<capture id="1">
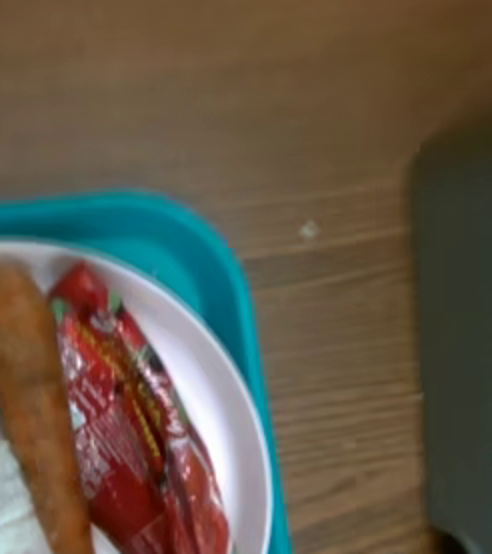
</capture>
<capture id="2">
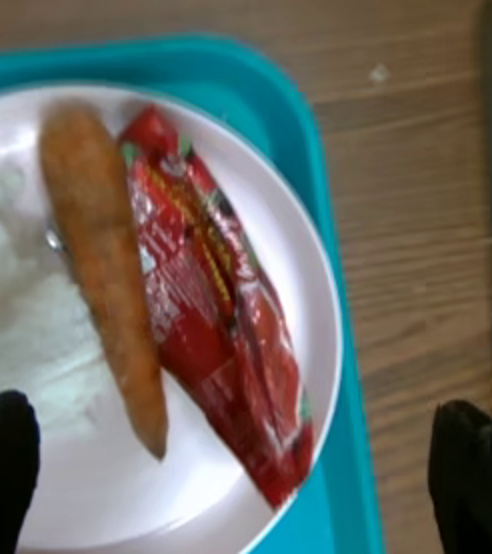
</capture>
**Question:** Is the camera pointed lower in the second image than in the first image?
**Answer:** yes

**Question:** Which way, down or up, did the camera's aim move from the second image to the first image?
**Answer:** up

